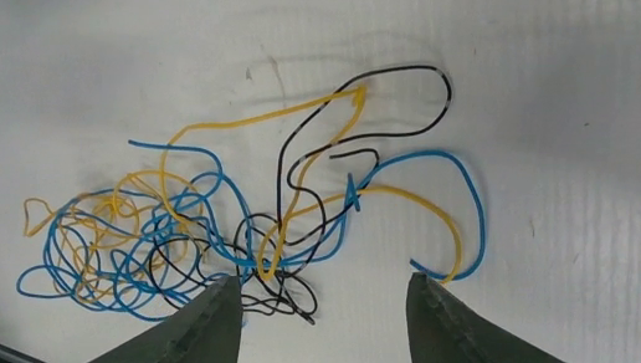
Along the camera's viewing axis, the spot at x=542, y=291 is twenty-one centimetres out.
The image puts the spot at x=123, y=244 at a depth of thirty-five centimetres.
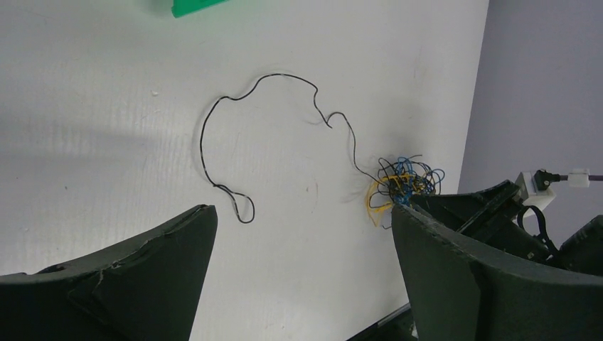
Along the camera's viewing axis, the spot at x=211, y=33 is twenty-four centimetres out.
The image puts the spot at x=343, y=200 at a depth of thirty-nine centimetres.
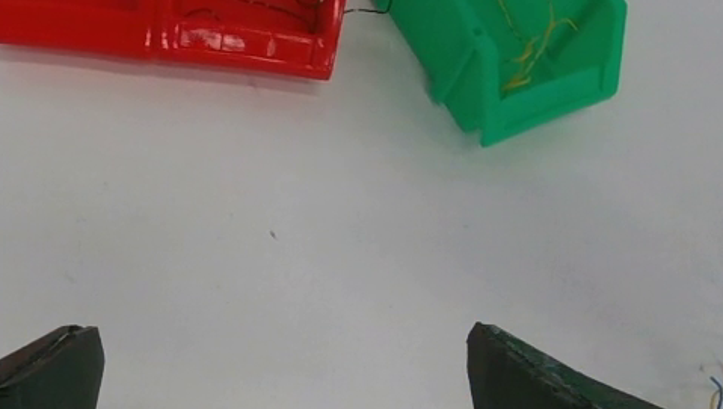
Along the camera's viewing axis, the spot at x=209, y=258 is forty-one centimetres out.
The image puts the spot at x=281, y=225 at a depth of forty-three centimetres.
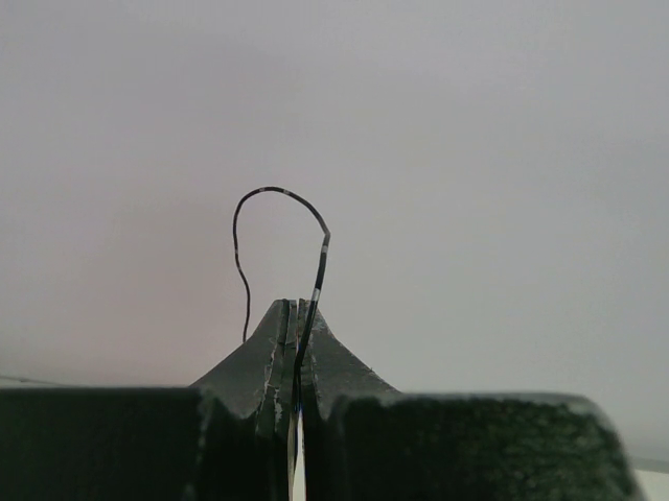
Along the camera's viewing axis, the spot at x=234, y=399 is seven centimetres out.
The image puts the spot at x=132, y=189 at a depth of thirty-seven centimetres.
